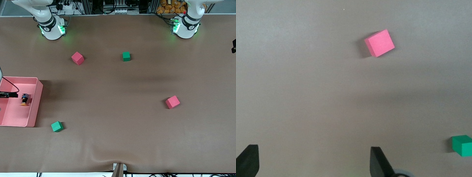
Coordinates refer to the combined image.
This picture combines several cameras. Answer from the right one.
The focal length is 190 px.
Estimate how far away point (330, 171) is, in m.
0.70
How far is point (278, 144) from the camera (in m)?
0.68
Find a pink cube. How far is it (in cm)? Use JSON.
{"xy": [380, 43], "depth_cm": 54.6}
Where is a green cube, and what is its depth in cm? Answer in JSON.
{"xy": [464, 145], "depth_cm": 61.5}
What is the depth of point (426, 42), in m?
0.60
